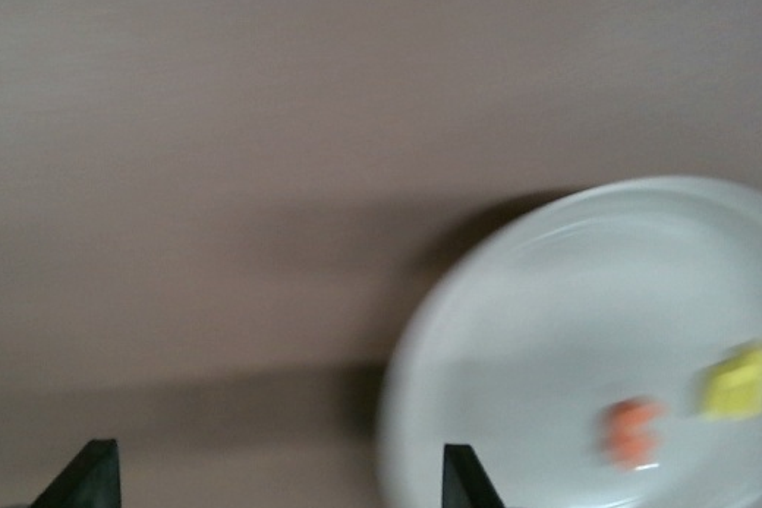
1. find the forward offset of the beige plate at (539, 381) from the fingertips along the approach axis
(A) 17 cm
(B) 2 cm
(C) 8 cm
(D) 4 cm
(C) 8 cm
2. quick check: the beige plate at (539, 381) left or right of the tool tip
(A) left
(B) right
(B) right
